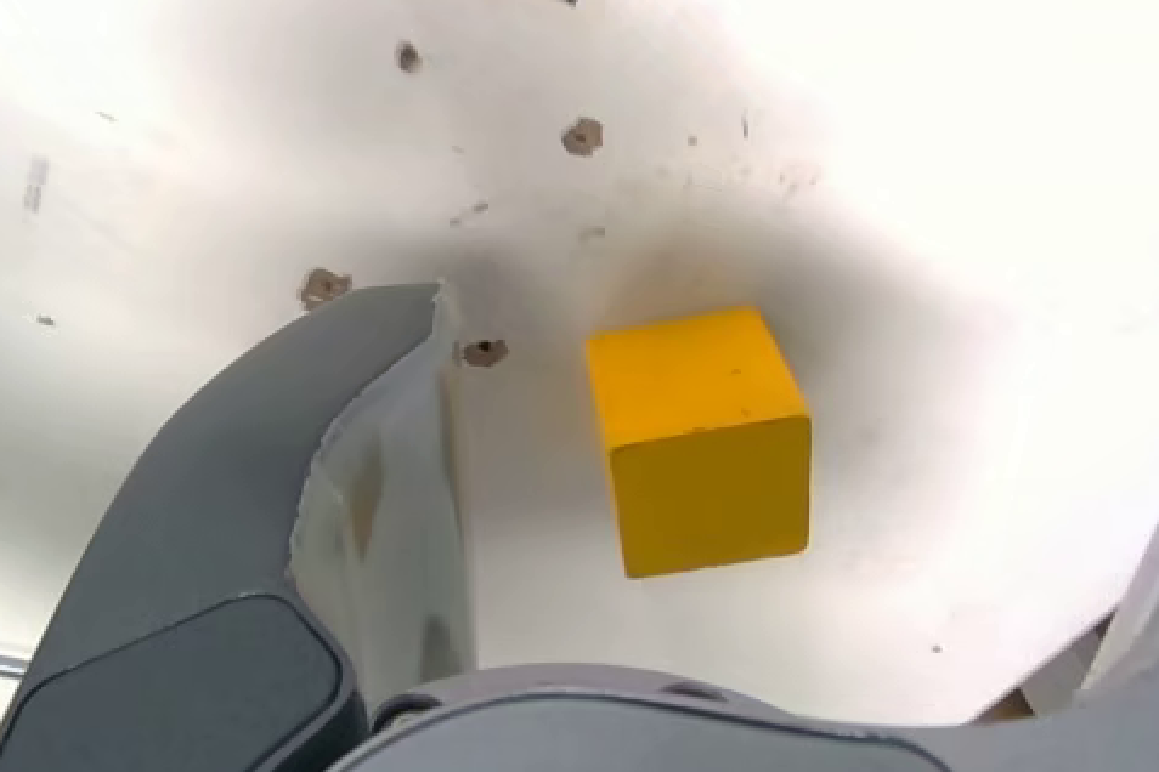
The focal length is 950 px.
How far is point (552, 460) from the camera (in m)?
0.241
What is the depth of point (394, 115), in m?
0.188
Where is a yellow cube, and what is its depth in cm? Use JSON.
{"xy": [705, 421], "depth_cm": 18.6}
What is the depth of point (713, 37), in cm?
18.0
